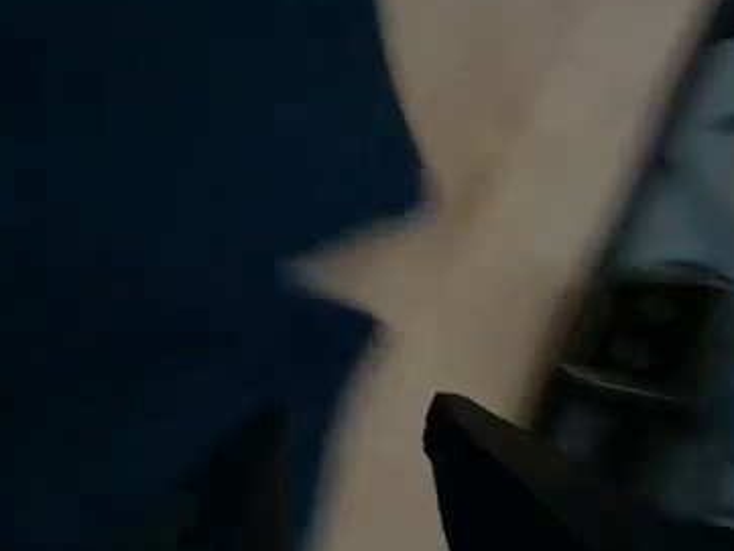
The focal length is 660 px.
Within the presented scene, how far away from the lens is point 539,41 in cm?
24.5

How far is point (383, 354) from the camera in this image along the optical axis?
20.2 centimetres

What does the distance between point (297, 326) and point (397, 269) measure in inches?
1.59

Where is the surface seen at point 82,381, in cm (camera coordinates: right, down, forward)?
(-6.6, 2.4, 14.6)

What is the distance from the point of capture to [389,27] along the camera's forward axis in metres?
0.20

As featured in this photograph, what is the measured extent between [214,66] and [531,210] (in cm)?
12.8

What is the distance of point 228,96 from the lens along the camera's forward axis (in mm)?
167

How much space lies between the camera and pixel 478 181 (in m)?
0.23

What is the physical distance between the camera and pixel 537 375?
0.806ft

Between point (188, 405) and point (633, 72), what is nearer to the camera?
point (188, 405)

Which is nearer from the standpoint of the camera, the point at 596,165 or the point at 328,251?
the point at 328,251

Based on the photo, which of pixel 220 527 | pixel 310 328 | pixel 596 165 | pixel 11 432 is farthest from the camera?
pixel 596 165

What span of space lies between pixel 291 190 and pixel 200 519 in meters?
0.13

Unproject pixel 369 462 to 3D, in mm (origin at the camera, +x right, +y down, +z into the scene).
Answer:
(0, 57, 199)

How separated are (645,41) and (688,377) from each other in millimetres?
150

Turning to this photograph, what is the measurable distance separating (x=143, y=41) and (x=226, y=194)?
0.04 metres

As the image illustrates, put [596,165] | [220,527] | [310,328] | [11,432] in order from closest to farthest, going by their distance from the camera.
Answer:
[220,527], [11,432], [310,328], [596,165]

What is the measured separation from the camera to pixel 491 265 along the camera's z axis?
231 millimetres

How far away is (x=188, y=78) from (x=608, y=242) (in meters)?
0.18

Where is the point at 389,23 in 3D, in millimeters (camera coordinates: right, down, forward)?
(6, -75, 202)

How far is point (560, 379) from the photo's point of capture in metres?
0.24

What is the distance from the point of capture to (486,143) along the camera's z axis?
0.751ft

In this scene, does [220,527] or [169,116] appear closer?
[220,527]
